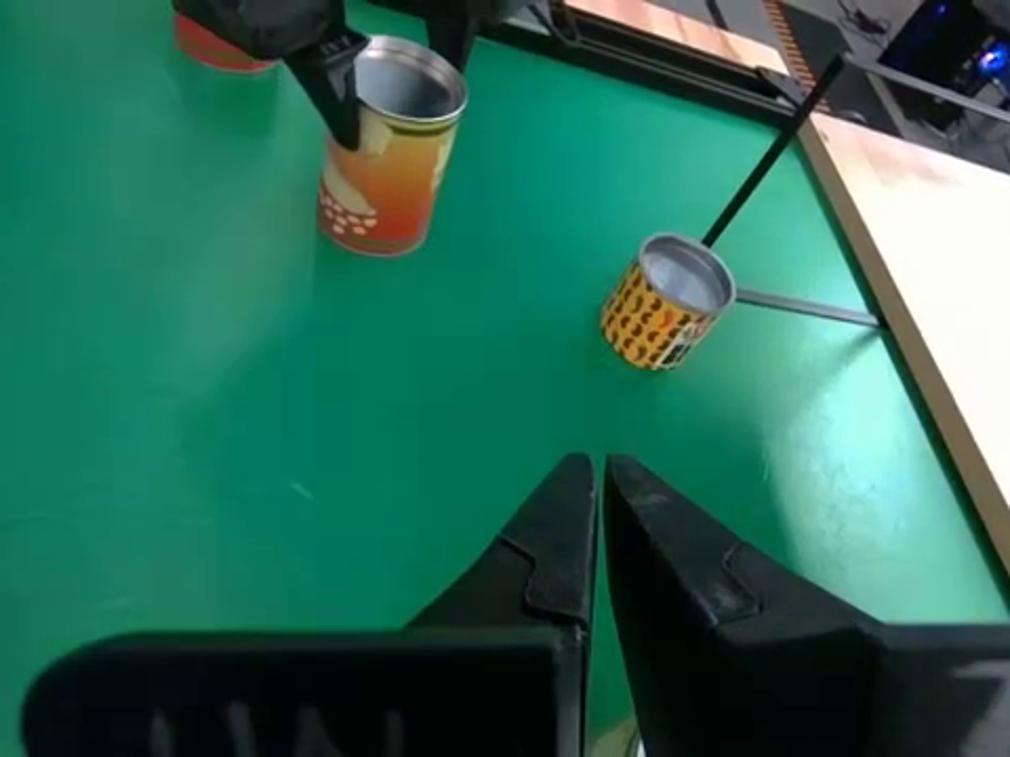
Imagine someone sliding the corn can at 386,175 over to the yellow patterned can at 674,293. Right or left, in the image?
right

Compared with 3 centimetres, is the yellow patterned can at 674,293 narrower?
nope

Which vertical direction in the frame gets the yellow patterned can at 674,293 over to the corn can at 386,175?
up

